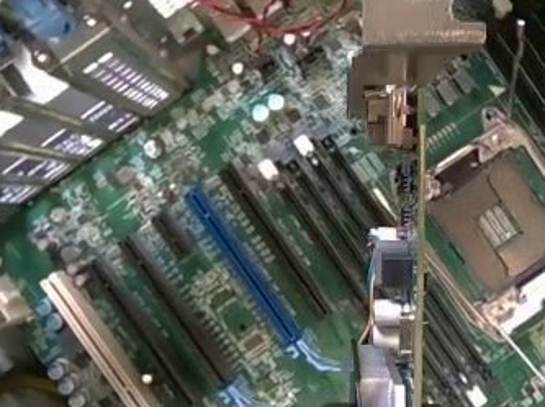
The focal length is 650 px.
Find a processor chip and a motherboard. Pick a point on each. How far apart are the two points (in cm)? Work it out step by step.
Processor chip: pixel (490, 214), depth ≈ 32.2 cm
Motherboard: pixel (202, 247), depth ≈ 32.6 cm
Difference in the image plane ≈ 14.5 cm
Depth difference = 32.6 - 32.2 = 0.4 cm
Distance = √(difference in the image plane² + depth difference²) = √(14.5² + 0.4²) = 14.5 cm
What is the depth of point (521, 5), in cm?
31.2
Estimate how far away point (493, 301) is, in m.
0.321
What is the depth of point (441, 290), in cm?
32.5
